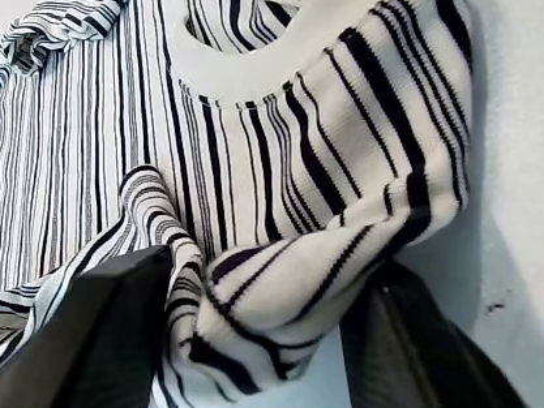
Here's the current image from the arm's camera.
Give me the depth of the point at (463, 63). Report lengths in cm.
8.5 centimetres from the camera.
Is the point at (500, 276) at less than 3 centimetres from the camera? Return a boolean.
False
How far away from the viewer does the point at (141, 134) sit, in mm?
It's roughly 172 millimetres from the lens.
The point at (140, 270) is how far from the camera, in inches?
2.8 inches, roughly.
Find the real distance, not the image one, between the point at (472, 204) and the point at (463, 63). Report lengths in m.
I get 0.029 metres.
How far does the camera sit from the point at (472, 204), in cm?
Roughly 8.2 centimetres.
